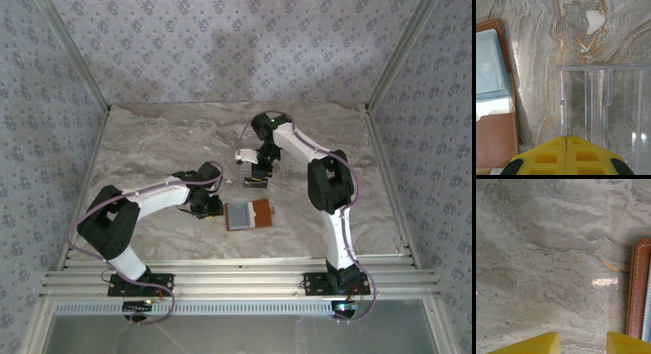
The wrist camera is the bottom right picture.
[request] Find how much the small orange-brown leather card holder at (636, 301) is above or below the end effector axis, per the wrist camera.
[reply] 0.5 inches up
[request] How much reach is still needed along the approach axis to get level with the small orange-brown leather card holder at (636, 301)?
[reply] 0.8 inches
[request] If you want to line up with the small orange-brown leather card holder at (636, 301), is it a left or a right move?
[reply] right
